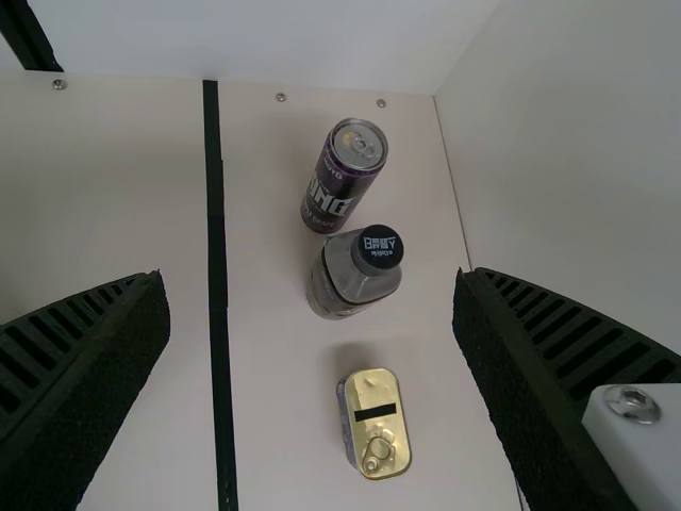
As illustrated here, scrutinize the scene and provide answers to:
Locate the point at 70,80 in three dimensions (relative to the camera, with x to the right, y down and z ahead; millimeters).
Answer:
(-315, -203, 482)

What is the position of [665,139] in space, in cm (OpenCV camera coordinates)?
(24.0, -8.5, 30.6)

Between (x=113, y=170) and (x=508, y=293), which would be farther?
(x=113, y=170)

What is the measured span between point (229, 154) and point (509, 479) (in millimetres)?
493

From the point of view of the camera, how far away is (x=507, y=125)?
1.532ft

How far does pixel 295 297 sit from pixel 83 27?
0.362m

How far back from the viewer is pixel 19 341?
0.081m

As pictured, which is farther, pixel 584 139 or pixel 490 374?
pixel 584 139

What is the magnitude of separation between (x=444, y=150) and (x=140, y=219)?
15.75 inches

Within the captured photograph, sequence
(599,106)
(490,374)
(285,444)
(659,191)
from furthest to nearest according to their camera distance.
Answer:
(285,444) → (599,106) → (659,191) → (490,374)

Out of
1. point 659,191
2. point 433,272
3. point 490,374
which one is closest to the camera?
point 490,374

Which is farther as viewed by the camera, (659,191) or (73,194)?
(73,194)

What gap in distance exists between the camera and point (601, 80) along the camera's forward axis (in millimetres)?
353

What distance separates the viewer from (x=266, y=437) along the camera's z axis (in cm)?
41.6

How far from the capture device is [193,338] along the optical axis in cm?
42.8

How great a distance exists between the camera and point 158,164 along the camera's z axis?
0.476 m

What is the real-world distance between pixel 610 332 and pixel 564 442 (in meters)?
0.028

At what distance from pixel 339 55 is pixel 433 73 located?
0.452ft

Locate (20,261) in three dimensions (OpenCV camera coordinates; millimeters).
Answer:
(-318, 6, 410)

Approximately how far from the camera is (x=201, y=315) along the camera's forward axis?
1.432 ft

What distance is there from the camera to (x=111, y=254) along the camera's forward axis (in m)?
0.433

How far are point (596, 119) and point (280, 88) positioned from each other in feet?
1.216

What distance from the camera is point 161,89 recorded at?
506 millimetres
